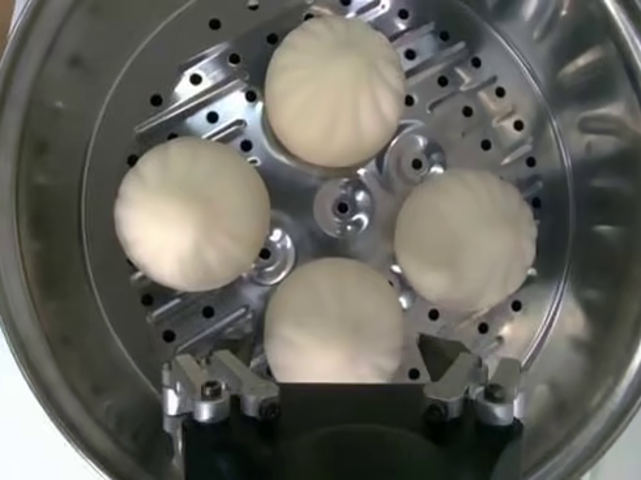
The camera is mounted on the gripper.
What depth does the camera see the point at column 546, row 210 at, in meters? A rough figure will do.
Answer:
Its depth is about 0.24 m.
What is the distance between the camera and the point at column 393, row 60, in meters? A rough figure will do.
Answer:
I'd say 0.21 m.
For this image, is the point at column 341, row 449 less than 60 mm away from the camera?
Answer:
no
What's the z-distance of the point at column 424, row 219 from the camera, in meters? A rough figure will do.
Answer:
That's 0.22 m.
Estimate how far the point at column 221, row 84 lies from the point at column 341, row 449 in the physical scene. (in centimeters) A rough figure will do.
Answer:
Best guess: 20 cm.
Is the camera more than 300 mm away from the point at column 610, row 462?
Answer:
yes
